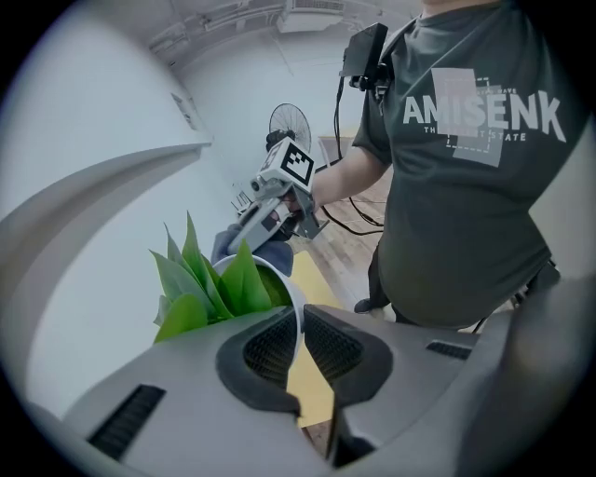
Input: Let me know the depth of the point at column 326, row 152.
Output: 234.3 centimeters.
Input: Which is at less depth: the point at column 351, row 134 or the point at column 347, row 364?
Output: The point at column 347, row 364.
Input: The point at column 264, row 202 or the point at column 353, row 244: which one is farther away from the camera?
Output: The point at column 353, row 244.
